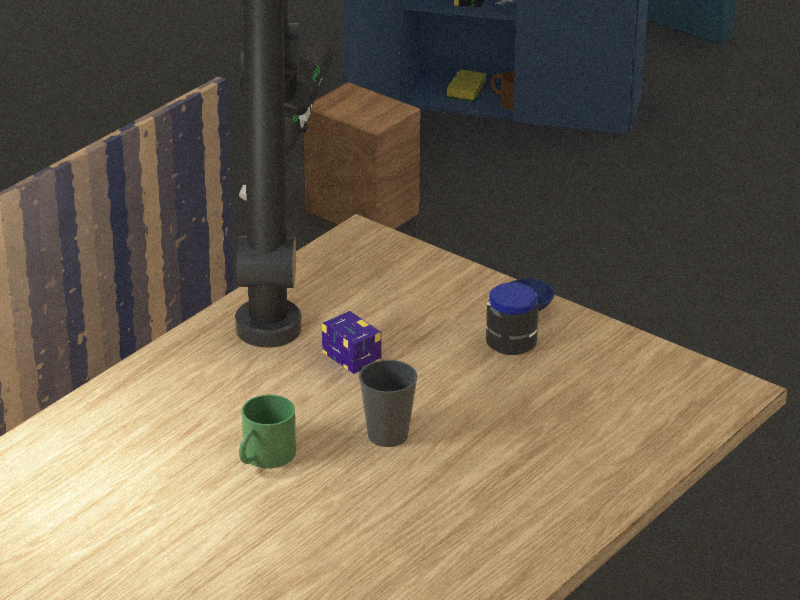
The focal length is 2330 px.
Measured across, the mug near 268,431 comes to 0.08 m.
Measured across, the box comes to 0.11 m.
Measured across, the jar comes to 0.08 m.
Measured across, the cup near 388,400 comes to 0.07 m.
In the real world, the longest dimension of the mug near 268,431 is about 0.11 m.
The physical length of the cup near 388,400 comes to roughly 0.13 m.
Along the camera's viewing axis, the mug near 268,431 is 3.52 m out.
The distance separating the cup near 388,400 and the mug near 268,431 is roughly 0.19 m.
